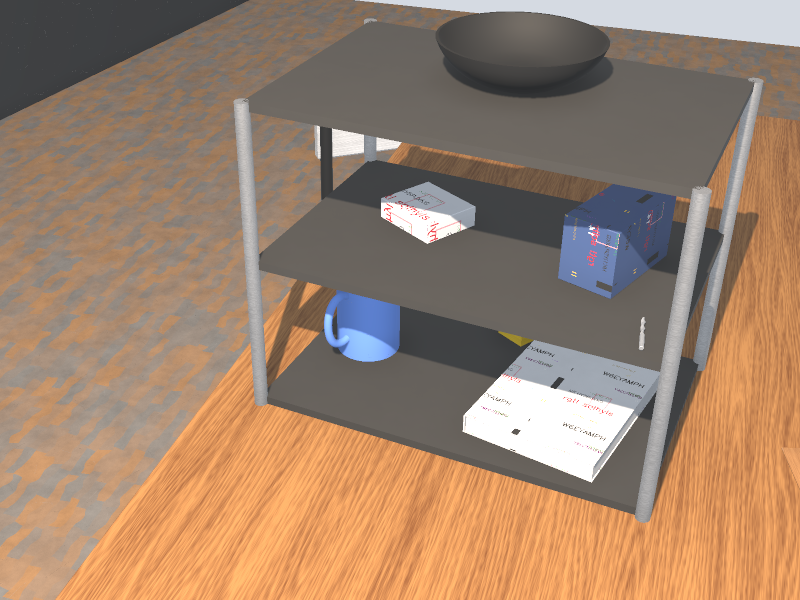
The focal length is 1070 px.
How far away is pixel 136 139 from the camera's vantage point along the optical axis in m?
4.059

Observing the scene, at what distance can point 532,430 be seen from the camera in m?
1.198

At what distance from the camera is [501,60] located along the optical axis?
3.907 ft

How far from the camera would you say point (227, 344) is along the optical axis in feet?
9.517

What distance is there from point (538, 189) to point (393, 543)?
2.835ft

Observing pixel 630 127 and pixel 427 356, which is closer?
pixel 630 127

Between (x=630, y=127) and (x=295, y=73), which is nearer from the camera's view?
(x=630, y=127)

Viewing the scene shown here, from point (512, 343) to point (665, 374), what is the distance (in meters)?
0.379

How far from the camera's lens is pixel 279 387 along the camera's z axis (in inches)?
51.16

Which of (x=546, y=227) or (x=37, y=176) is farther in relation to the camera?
(x=37, y=176)

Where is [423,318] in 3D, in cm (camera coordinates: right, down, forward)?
(3.2, 2.5, 143.6)

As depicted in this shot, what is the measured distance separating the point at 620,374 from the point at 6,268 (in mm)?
2427

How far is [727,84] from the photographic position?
1152 millimetres

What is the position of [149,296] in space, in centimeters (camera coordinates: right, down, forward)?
(-72.7, -1.0, 310.4)

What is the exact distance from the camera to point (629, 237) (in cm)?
111.0

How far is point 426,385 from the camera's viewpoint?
1.308 m

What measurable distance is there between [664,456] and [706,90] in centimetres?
40.7
